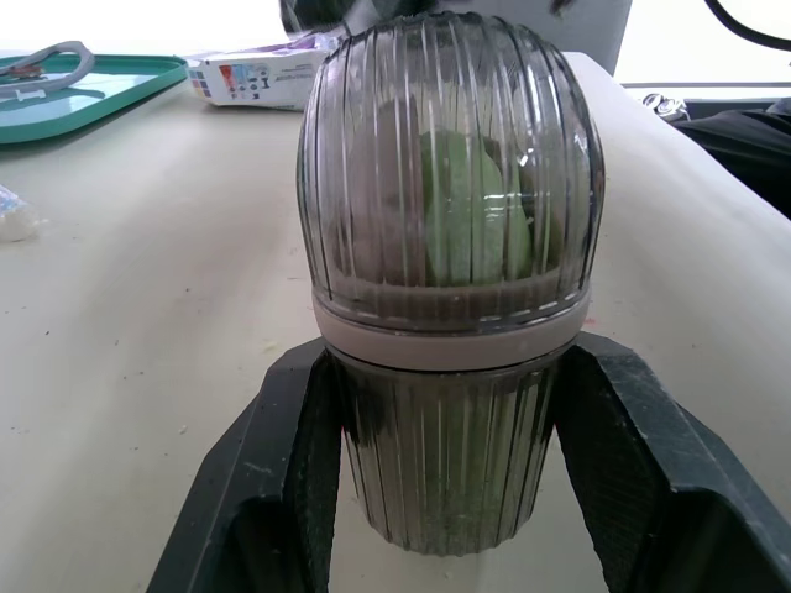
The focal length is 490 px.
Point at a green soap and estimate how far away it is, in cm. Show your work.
Position in the image: (467, 219)
Edges: (425, 210), (520, 205)
Span in the image = √((520 - 425)² + (210 - 205)²) = 95 px
True span ≈ 1.2 cm
Depth = focal length · true span / span in the image = 490 · 1.2 / 95 = 6.2 cm
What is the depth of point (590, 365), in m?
0.073
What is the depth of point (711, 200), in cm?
26.6
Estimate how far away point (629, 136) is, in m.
0.340
